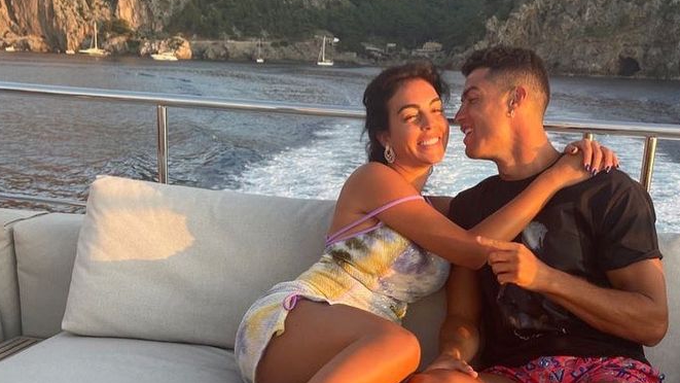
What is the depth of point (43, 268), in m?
2.111
